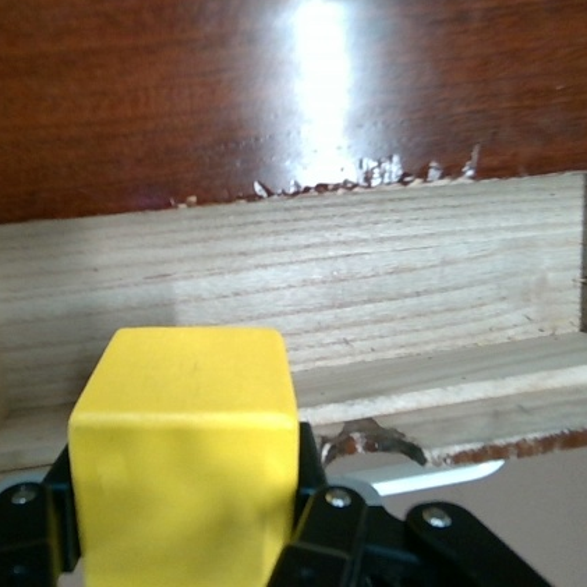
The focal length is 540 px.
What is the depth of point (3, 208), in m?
0.16
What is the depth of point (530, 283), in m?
0.28
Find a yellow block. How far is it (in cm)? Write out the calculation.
Position in the image: (183, 427)
Opposite edges: (70, 457), (296, 457)
Apparent size = 296 - 70 = 226 px
Physical size ≈ 4.9 cm
Distance from the camera = focal length × physical size / apparent size = 540 × 4.9 / 226 = 11.7 cm
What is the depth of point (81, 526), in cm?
12.2
